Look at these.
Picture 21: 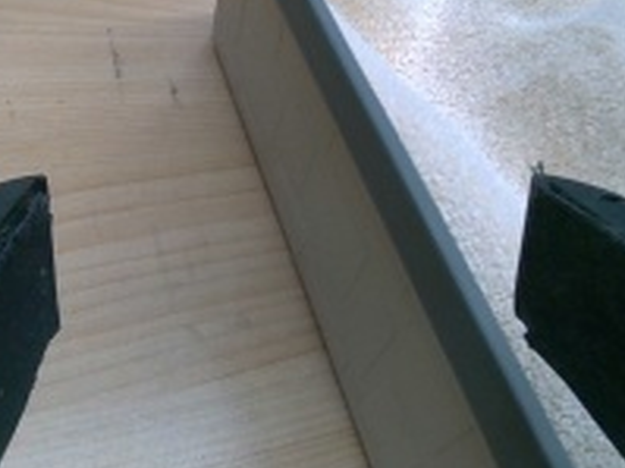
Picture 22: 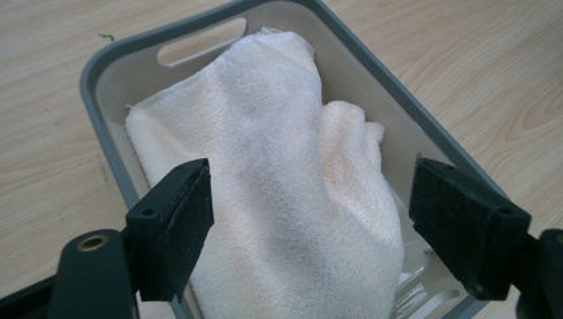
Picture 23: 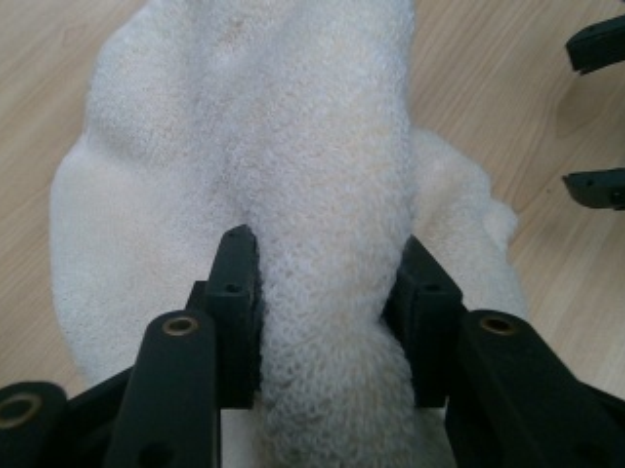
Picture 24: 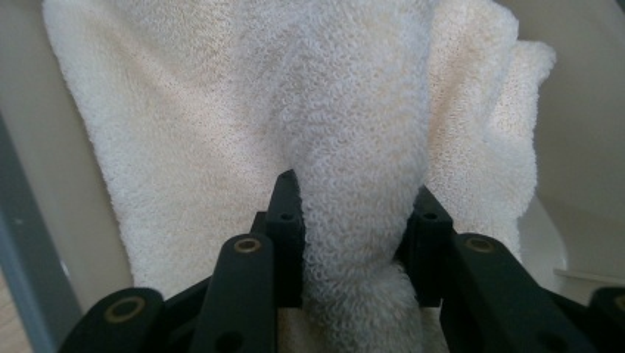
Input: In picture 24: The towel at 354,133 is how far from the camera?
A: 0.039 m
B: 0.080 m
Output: B: 0.080 m
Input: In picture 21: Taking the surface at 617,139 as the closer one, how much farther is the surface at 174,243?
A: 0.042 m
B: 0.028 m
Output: A: 0.042 m
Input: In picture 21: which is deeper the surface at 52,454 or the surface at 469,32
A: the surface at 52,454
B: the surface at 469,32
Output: B: the surface at 469,32
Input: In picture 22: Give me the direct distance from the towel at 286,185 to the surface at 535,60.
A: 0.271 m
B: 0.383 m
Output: B: 0.383 m
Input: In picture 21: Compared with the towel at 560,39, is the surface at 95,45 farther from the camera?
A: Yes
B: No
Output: A: Yes
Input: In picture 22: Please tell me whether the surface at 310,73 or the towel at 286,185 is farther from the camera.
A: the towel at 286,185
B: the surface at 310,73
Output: B: the surface at 310,73
